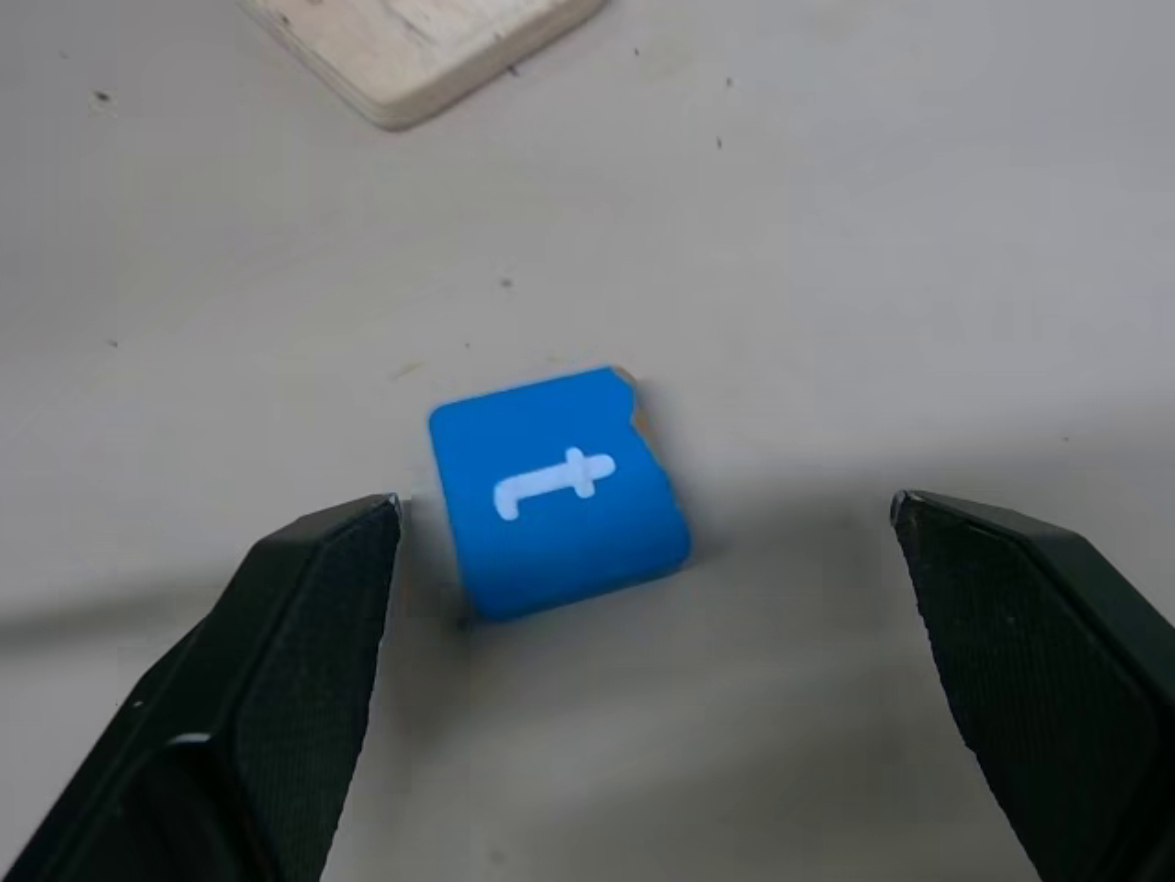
1. narrower than 5 centimetres, the blue tile at 560,491?
yes
2. I'd like the distance from the camera to the blue tile at 560,491. I need it in centimetres. A rough figure will do. Write numbers in words.
ten centimetres
3. Can you measure the wooden tray at 425,48 to the blue tile at 560,491, in centimetres? A rough figure will do. Write numbers in words.
nine centimetres
4. Along the viewing direction, how far away is the wooden tray at 425,48, in centimetres? A rough figure will do. Write numbers in words.
thirteen centimetres
